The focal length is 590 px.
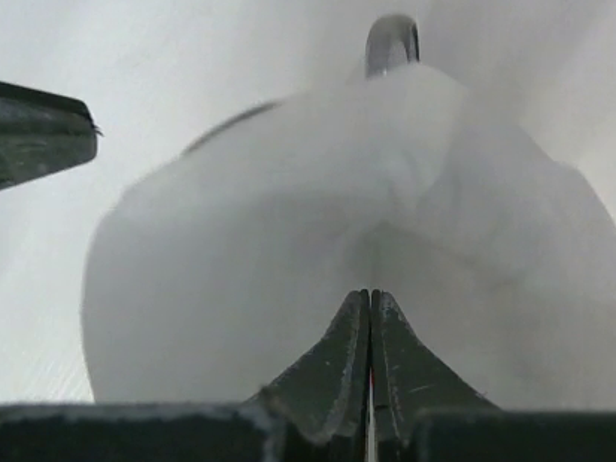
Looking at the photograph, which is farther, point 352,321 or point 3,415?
point 352,321

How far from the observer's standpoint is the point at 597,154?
10.03 inches

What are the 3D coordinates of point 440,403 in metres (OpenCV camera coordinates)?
(0.018, 0.023, 0.077)

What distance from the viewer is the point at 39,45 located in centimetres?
31.8

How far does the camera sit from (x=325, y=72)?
11.06 inches

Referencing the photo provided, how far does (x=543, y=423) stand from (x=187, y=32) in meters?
0.29

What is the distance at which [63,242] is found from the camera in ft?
1.11

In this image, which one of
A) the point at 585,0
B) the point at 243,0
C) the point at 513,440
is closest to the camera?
the point at 513,440

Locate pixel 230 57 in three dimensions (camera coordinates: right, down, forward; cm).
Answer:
(-3.7, -8.5, 29.2)

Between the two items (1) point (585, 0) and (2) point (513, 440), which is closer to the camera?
(2) point (513, 440)

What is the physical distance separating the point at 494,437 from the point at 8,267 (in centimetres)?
36.8

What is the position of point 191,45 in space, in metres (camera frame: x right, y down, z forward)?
(-0.057, -0.092, 0.296)

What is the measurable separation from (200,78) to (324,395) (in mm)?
245

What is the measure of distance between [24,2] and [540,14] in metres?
0.26

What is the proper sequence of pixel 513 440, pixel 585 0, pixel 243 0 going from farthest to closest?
pixel 243 0 → pixel 585 0 → pixel 513 440

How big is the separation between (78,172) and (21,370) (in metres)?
0.13

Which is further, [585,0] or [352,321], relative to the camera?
[585,0]

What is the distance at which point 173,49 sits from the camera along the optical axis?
0.30m

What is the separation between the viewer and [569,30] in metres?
0.25

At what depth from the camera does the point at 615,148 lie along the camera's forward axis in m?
0.25

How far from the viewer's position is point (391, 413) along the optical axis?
7.2 centimetres

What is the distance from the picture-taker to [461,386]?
0.271ft

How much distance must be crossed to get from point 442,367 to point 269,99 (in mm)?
221
